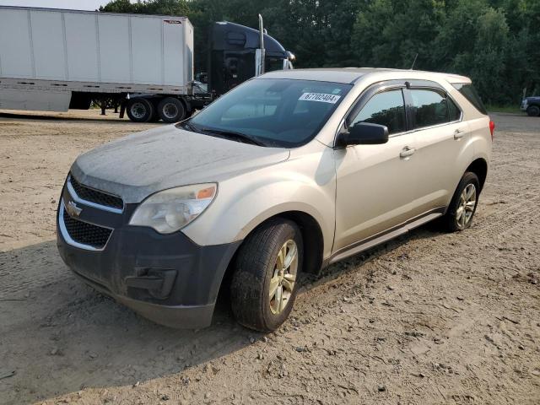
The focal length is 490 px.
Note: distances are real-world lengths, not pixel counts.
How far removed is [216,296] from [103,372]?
78cm

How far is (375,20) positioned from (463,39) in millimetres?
13046

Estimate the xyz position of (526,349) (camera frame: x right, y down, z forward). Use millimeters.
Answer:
(1688, 971, 3221)

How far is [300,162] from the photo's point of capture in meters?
3.30

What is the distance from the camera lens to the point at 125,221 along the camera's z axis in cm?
276

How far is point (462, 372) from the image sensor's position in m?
2.94

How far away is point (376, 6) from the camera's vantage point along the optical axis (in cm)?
4978

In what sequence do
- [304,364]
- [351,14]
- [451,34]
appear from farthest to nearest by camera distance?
1. [351,14]
2. [451,34]
3. [304,364]

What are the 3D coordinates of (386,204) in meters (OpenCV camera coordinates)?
(0.97, 0.02, 4.06)

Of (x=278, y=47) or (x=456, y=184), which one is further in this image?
(x=278, y=47)

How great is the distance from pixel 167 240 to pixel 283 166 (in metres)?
0.93

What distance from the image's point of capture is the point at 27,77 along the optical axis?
1658 cm

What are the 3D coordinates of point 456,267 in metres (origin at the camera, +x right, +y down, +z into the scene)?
(1.72, 0.60, 4.50)

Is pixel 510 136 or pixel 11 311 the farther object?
pixel 510 136

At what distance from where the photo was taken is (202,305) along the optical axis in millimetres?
2820

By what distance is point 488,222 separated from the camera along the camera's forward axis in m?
5.94

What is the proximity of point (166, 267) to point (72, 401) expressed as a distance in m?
0.85

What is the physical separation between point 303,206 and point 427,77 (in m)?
2.48

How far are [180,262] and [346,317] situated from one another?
1433mm

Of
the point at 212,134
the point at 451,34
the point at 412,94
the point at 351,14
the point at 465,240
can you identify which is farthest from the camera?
the point at 351,14

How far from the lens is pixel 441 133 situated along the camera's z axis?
4734 mm

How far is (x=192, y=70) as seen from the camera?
18.3 metres

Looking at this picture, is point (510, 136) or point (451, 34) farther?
point (451, 34)
